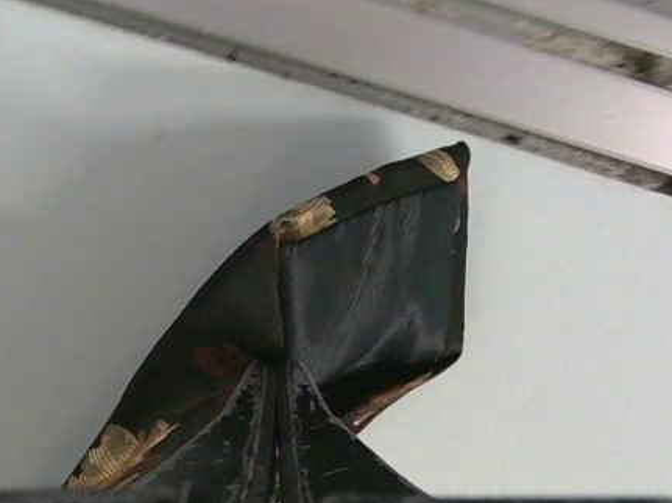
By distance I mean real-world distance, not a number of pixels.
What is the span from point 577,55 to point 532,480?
0.127 meters

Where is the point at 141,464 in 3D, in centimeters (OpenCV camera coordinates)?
(-4.8, 5.3, 16.0)

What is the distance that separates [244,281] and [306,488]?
7.4 cm

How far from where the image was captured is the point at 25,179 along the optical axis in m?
0.183

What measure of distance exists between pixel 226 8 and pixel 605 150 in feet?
0.381

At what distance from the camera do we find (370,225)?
0.492 feet

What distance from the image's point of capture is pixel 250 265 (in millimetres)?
146

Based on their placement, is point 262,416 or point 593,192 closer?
point 262,416

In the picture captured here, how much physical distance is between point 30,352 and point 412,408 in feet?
0.381

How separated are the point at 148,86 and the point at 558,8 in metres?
0.117

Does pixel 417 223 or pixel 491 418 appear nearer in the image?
pixel 417 223

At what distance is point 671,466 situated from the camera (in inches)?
8.19

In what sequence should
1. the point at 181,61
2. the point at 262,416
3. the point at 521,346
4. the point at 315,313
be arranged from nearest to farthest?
1. the point at 262,416
2. the point at 315,313
3. the point at 181,61
4. the point at 521,346

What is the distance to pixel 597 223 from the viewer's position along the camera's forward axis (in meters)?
0.191

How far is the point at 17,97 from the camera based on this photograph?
17.8cm

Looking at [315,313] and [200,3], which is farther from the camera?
[200,3]

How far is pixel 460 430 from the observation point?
0.203 meters

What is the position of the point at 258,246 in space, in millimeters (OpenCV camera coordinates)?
(-17, -1, 145)

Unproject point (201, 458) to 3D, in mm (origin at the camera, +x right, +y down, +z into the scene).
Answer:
(-18, 28, 89)

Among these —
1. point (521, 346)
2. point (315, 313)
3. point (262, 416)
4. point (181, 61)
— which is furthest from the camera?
point (521, 346)

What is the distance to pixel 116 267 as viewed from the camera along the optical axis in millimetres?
188

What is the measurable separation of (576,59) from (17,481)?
0.213 m

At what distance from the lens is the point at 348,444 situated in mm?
95
